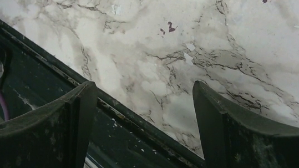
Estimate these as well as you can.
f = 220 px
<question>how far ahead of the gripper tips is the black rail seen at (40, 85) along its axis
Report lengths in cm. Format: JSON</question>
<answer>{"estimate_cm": 8.7}</answer>
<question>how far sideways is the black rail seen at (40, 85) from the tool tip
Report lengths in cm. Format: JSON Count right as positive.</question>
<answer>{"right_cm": -15.1}</answer>
